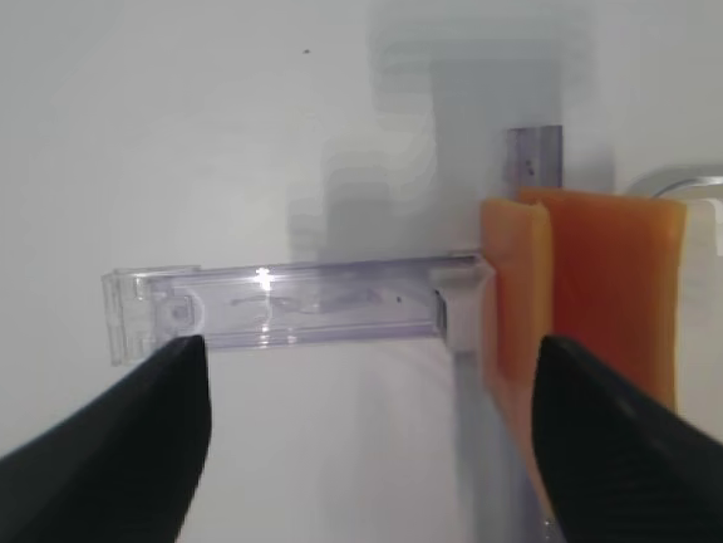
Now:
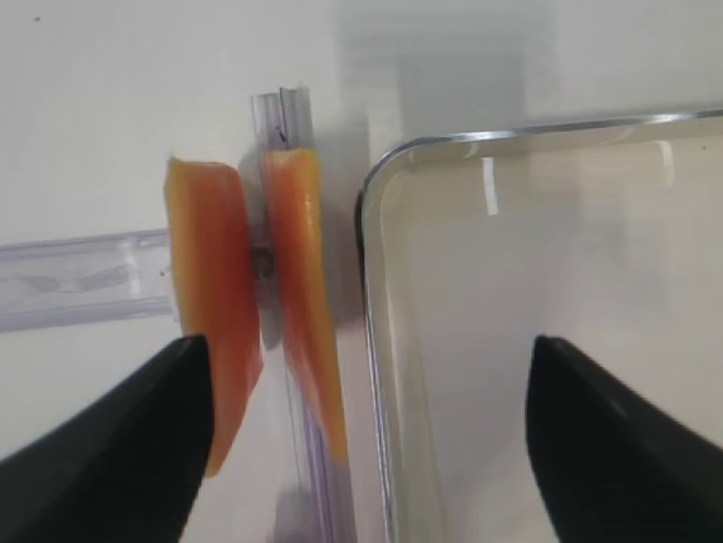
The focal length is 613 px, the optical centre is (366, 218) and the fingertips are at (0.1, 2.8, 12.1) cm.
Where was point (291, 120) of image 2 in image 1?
[542, 154]
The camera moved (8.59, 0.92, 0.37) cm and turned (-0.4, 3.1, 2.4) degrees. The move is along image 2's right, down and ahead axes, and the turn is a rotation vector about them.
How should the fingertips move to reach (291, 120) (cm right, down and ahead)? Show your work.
In image 1: (542, 154)
Lens distortion: small
Without the rotation = (542, 154) rotated by (0.4, -3.1, -2.4) degrees = (504, 144)
Parallax in x = 504 - 291 = 213 px
Pixels from centre = 504 - 366 = 138 px
Depth = (focal length * move right - pixels from centre * move ahead) / parallax = (613 * 8.59 - 138 * 0.37) / 213 = (5265.67 - 51.06) / 213 = 5214.61 / 213 = 24.5 cm
Right of the camera = (x - centre x) * depth / focal length = (291 - 366) * 24.5 / 613 = -3.0 cm
Down from the camera = (y - centre y) * depth / focal length = (120 - 218) * 24.5 / 613 = -3.9 cm
Offset = (right, down, depth) - fingertips = (-3.0, -3.9, 24.5) - (0.1, 2.8, 12.1) = (-3.1, -6.7, 12.4) cm
Between the fingers? no
